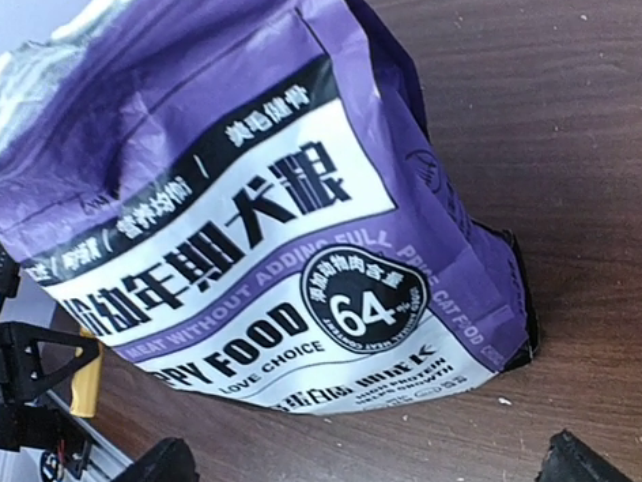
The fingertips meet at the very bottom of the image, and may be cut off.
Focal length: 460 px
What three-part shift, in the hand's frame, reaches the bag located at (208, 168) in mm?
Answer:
58 mm left / 38 mm up / 95 mm forward
